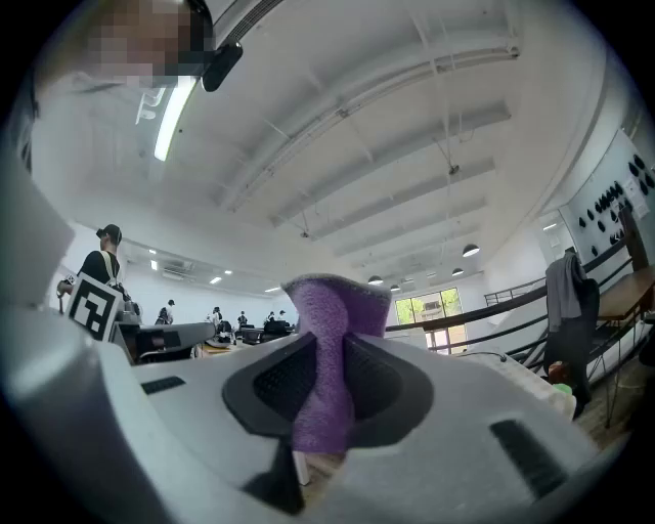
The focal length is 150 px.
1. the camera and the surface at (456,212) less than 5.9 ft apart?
no
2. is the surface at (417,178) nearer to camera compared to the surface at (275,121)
no
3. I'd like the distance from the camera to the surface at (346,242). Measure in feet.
18.1 ft
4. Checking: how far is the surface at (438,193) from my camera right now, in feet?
10.9 ft
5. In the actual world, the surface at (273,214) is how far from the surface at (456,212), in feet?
17.9 ft
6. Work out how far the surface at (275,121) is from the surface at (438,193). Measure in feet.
13.0 ft
